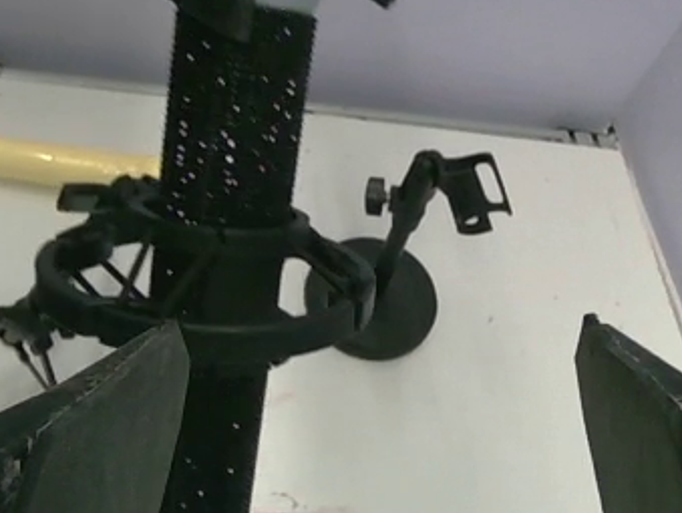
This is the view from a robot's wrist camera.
> Check: the empty clip at pixel (459, 186) nearer than 40 in to camera?
yes
> Point (670, 151) or point (143, 411): which one is farther away from the camera?
point (670, 151)
> Could you estimate how far point (176, 178) is from the camera?
8.5 in
> Length of the straight line joining point (670, 151) and point (37, 11)?
25.0 in
> Camera distance of point (236, 314)?
8.6 in
> Distance from the empty clip at pixel (459, 186) to point (578, 413)?
10.4 in
